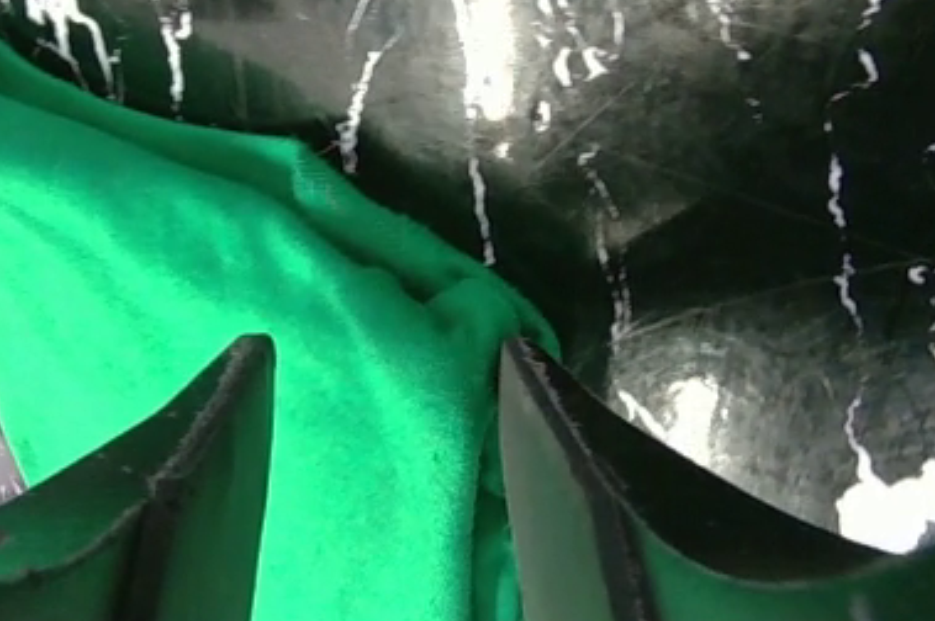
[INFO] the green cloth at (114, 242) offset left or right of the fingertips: 2 inches left
